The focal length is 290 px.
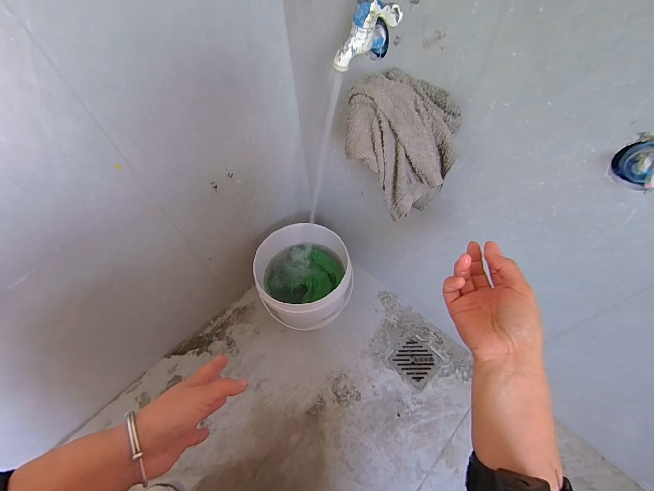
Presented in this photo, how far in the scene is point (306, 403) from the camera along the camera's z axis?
0.646m

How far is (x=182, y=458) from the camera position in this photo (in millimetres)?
596

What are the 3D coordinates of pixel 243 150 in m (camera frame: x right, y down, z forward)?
(-0.160, -0.183, 0.554)

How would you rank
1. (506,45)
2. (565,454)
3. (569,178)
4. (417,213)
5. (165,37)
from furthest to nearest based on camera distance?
(565,454)
(417,213)
(165,37)
(569,178)
(506,45)

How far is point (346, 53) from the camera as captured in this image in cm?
35.3

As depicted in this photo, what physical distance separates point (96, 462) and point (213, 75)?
48.0 centimetres

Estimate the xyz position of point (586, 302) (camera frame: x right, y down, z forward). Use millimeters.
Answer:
(357, 79, 395)

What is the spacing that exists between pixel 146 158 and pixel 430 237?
49.2cm

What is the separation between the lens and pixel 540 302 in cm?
44.6

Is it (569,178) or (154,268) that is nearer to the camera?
(569,178)

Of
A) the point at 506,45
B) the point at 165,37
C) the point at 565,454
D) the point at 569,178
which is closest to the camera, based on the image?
the point at 506,45

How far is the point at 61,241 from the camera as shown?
1.353 feet

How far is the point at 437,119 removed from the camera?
0.350 metres

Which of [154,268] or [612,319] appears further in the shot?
[154,268]

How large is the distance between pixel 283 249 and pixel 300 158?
8.92 inches

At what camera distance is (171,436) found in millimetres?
260

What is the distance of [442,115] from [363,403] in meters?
0.589

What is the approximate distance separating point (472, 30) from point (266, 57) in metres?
0.324

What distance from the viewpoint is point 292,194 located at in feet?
2.416

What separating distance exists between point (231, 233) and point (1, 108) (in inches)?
15.20

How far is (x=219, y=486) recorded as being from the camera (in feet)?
1.879

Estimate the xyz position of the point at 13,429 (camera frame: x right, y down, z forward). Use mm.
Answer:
(-556, 327, 511)
